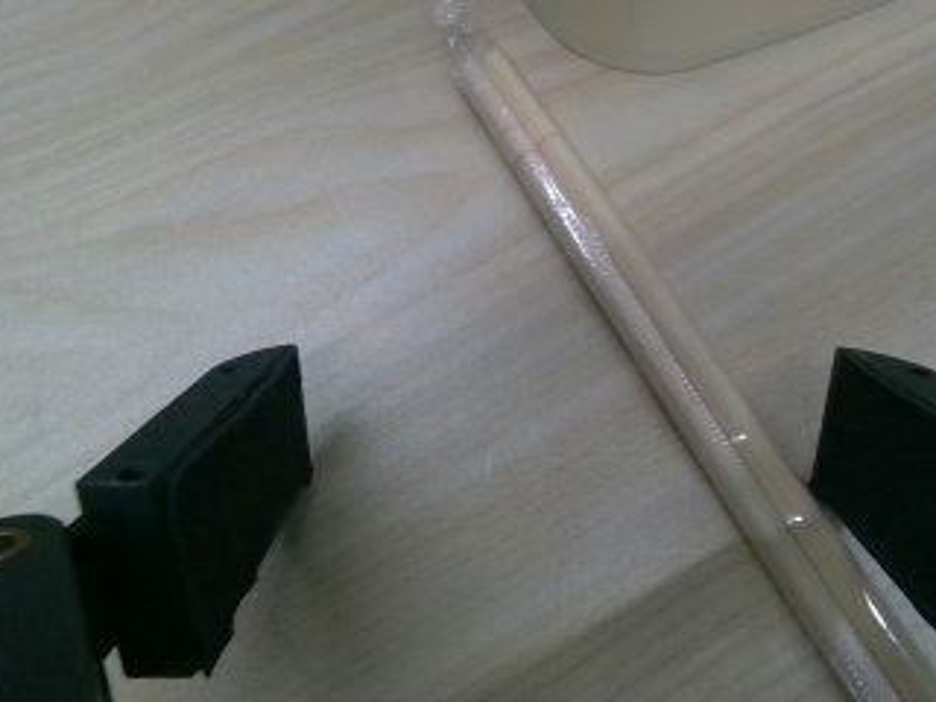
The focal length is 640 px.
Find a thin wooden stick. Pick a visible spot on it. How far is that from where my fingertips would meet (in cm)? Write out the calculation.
Where the fingertips would meet: pixel (560, 393), depth ≈ 11.4 cm
Thin wooden stick: pixel (864, 644), depth ≈ 9.4 cm
Forward = object depth - fingertip depth = 9.4 - 11.4 = -2.0 cm
Right of the fingertips ≈ 4.4 cm
Down from the fingertips ≈ 3.6 cm
Distance = √(forward² + right² + down²) = √((-2.0)² + 4.4² + 3.6²) = 6.0 cm
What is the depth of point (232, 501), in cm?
7.1
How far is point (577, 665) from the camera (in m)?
0.094
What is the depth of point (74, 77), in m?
0.134
